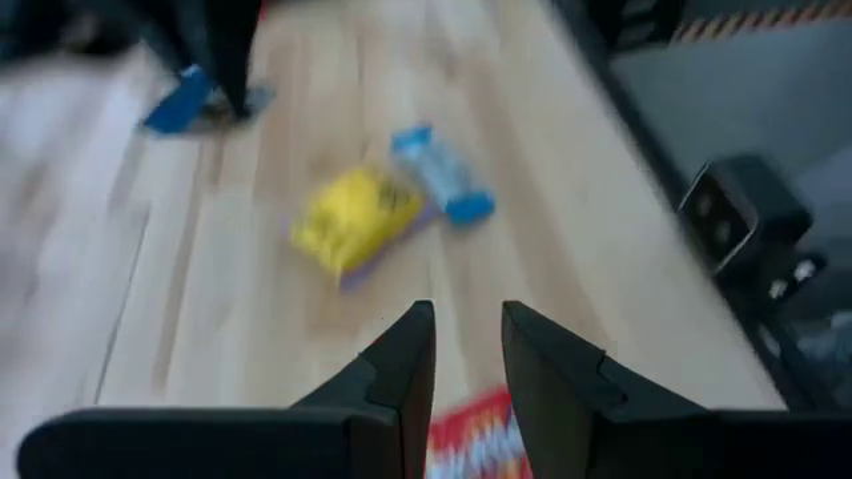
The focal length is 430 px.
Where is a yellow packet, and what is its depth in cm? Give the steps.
Position in the image: (362, 210)
Opposite edges: (311, 253), (397, 181)
Size in pixels = √((397 - 311)² + (253 - 181)²) = 112 px
Physical size ≈ 7.2 cm
Depth = focal length · physical size / size in pixels = 430 · 7.2 / 112 = 27.6 cm
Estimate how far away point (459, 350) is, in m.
0.235
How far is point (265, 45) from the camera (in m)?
0.444
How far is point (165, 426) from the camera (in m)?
0.035
